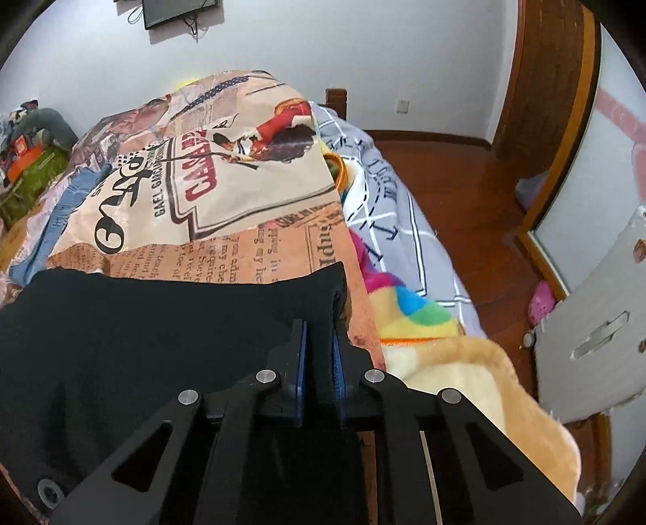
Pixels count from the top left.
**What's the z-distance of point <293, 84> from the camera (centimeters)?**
Roughly 109.6 centimeters

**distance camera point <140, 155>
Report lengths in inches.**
Roughly 11.0 inches

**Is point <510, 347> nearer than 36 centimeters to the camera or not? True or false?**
False

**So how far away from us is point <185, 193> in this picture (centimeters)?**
Roughly 22.9 centimeters

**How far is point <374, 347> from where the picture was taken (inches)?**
Roughly 4.9 inches

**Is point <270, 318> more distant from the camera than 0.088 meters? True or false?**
True

